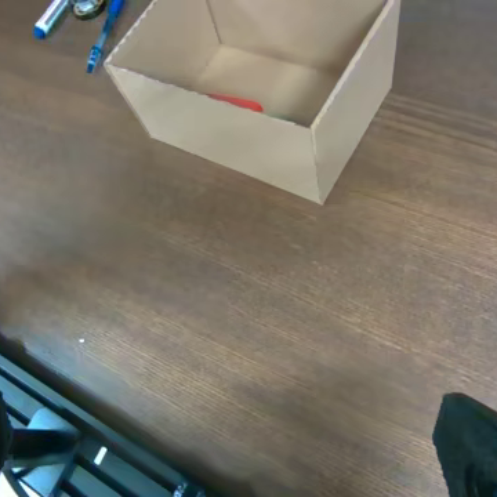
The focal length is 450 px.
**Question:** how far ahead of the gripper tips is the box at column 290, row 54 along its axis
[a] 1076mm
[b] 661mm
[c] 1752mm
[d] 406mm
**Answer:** d

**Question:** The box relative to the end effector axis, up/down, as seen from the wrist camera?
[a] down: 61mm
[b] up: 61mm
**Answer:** b

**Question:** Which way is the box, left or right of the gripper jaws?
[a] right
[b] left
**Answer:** a

